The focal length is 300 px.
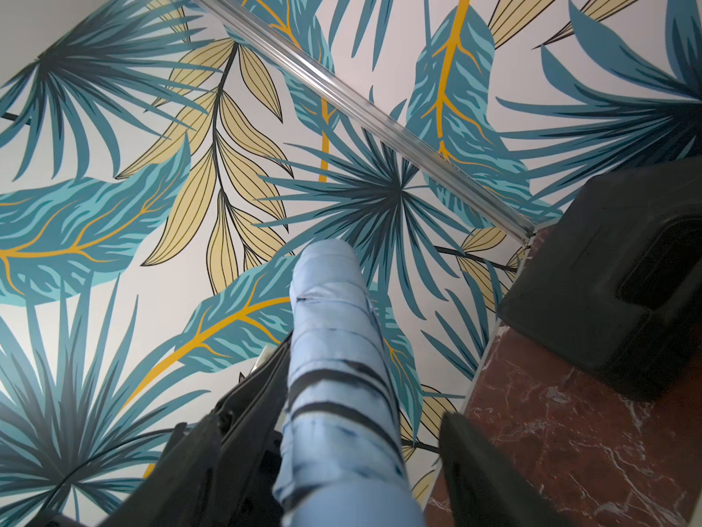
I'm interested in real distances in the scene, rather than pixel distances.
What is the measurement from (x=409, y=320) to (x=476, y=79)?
395 mm

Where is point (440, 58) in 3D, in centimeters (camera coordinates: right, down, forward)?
(13.9, -30.0, 47.1)

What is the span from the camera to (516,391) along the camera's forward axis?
1.428 feet

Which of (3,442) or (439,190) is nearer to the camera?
(3,442)

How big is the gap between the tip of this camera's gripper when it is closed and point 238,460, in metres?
0.054

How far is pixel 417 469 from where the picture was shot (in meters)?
0.544

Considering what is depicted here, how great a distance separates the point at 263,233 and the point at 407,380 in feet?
1.221

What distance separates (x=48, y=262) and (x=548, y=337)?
719 mm

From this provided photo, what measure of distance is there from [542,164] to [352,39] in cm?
38.9

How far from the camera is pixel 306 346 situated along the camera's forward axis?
3.65 inches

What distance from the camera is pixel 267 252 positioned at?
534mm

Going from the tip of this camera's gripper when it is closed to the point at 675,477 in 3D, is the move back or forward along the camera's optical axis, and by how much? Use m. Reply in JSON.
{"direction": "forward", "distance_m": 0.162}

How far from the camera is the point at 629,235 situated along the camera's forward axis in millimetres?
335

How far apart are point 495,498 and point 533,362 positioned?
0.437m

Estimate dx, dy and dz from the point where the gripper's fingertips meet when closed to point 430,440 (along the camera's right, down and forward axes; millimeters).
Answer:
(150, 253, 463)

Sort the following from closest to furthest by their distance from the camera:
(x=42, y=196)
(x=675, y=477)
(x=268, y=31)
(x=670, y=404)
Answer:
(x=675, y=477) < (x=670, y=404) < (x=42, y=196) < (x=268, y=31)

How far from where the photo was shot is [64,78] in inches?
19.30

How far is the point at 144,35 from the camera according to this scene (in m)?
0.542

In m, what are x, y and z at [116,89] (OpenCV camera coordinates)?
(-0.433, -0.298, 0.510)

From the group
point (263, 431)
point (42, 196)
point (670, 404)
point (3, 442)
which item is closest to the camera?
point (263, 431)

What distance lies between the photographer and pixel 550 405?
0.380m

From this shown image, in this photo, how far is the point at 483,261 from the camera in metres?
0.653

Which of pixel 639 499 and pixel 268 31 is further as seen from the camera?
pixel 268 31

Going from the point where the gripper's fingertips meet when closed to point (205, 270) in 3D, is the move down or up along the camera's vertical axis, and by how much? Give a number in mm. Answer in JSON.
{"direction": "up", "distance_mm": 38}

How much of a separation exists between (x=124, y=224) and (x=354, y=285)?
20.91 inches

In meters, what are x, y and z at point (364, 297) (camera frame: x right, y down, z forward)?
(0.005, 0.012, 0.117)

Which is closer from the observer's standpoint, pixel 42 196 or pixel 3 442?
pixel 3 442
